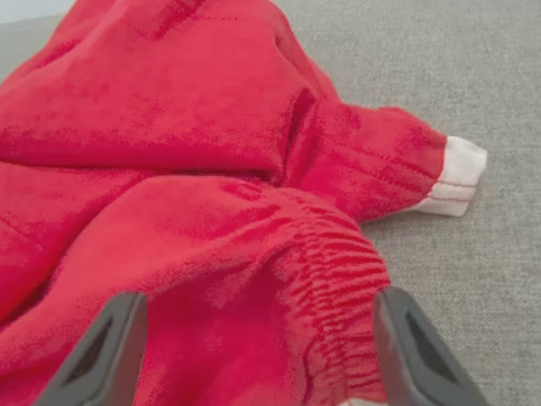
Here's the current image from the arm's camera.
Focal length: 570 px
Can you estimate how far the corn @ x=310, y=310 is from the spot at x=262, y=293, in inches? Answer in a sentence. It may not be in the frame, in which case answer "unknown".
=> unknown
need distance the garment @ x=93, y=215 to the spot at x=128, y=169
Give it in inches. Answer in a sentence. It may not be in the frame, in which case answer "unknown".
=> The distance is about 0.7 in.
How far away does the spot at x=283, y=278 sit from the point where this was shot, in inches? Tell me briefly.
=> About 4.7 in from the camera.
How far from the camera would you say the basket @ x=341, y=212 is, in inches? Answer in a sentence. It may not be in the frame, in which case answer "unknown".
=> unknown
